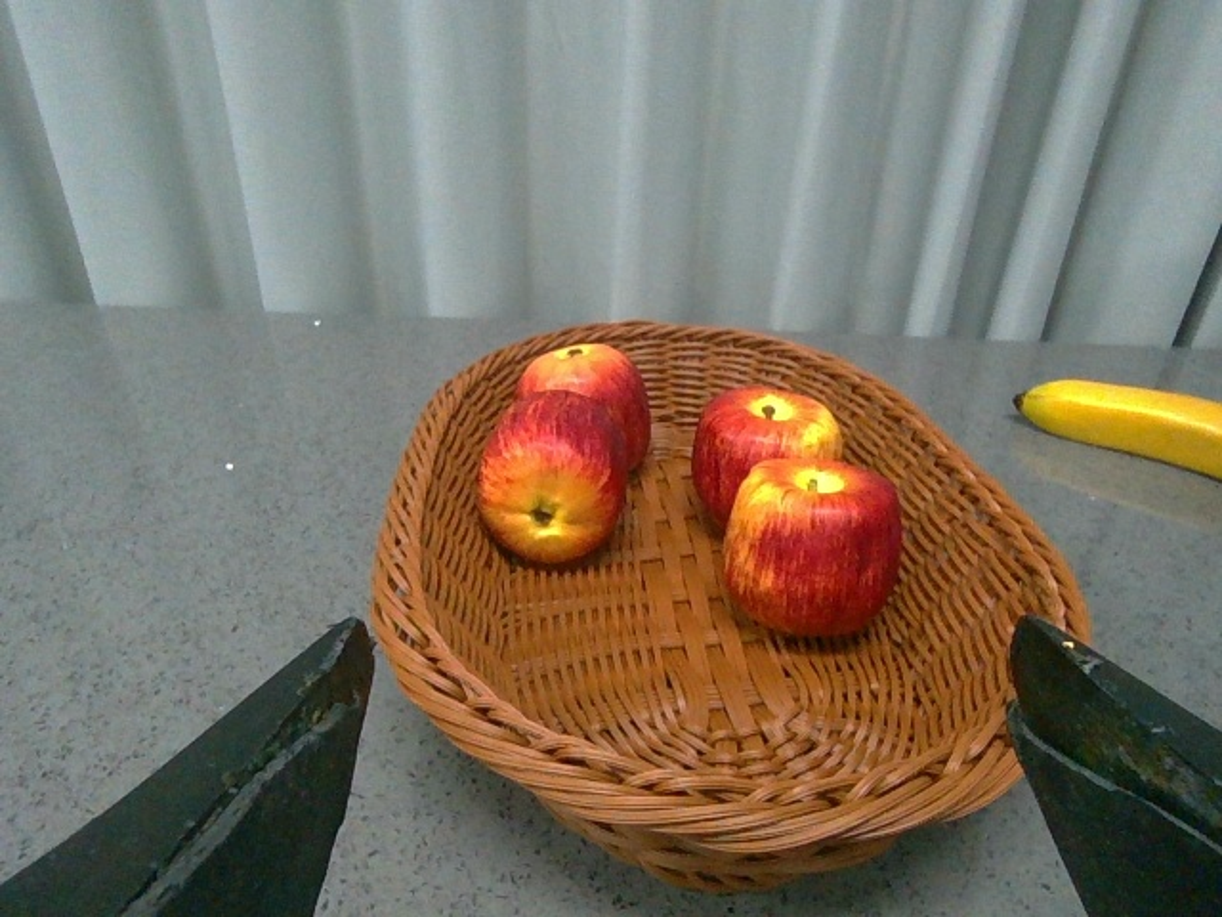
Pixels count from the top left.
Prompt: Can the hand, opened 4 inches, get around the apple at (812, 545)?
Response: Yes

